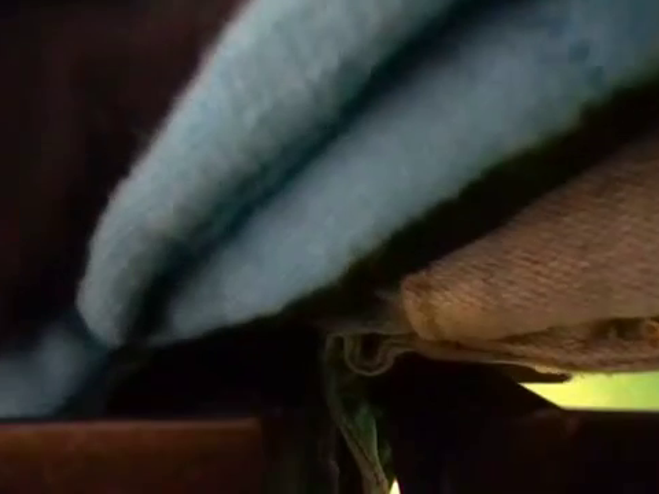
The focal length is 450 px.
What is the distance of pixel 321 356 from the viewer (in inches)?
3.08

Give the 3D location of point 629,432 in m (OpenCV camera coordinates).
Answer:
(0.024, 0.015, 0.036)

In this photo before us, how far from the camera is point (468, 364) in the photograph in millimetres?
74

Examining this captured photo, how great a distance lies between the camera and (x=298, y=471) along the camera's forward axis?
0.056m

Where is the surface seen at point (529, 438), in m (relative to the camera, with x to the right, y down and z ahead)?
(0.021, 0.020, 0.048)

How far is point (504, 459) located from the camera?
0.053 meters

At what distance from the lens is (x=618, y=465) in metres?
0.038

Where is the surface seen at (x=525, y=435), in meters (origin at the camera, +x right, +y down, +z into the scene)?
(0.021, 0.020, 0.048)

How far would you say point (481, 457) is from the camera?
58 mm

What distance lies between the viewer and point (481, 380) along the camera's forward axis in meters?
0.068

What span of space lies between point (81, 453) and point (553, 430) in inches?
1.69

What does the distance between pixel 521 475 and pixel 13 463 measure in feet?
0.164

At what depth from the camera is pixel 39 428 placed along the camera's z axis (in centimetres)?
3.4

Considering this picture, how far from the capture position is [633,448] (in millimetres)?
37
